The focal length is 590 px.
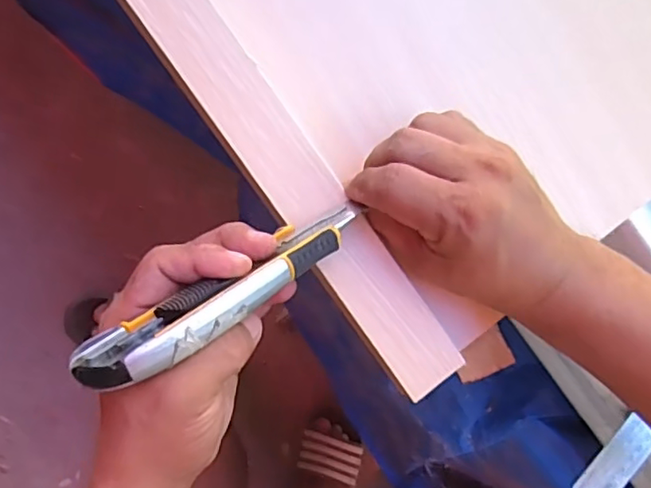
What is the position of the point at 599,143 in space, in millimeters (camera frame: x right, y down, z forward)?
(172, -63, 371)

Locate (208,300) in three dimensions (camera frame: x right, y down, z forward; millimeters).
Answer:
(-53, 25, 268)

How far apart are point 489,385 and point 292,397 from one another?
1.990ft

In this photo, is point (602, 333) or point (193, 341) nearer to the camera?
point (193, 341)

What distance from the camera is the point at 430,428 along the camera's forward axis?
0.485 meters

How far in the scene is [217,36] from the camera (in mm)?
313

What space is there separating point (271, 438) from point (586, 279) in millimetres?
817

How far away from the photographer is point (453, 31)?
35.6cm

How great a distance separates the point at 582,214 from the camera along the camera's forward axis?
370 millimetres

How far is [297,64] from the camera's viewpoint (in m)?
0.337

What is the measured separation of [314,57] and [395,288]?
14.1 centimetres

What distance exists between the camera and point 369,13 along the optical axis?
35.2 centimetres

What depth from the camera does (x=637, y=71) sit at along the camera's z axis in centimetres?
37.6

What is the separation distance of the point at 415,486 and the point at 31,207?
760 millimetres

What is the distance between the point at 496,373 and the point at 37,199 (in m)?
0.817

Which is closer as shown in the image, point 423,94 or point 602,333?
point 602,333

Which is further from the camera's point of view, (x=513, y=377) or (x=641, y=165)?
(x=513, y=377)

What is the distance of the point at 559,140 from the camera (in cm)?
36.7

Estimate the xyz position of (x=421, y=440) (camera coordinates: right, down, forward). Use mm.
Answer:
(86, 176, 529)

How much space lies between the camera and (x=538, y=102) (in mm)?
364

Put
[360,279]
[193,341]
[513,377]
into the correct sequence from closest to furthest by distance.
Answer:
[193,341] → [360,279] → [513,377]

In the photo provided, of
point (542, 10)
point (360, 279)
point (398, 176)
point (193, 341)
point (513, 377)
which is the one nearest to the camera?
point (193, 341)

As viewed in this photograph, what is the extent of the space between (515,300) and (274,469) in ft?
2.674
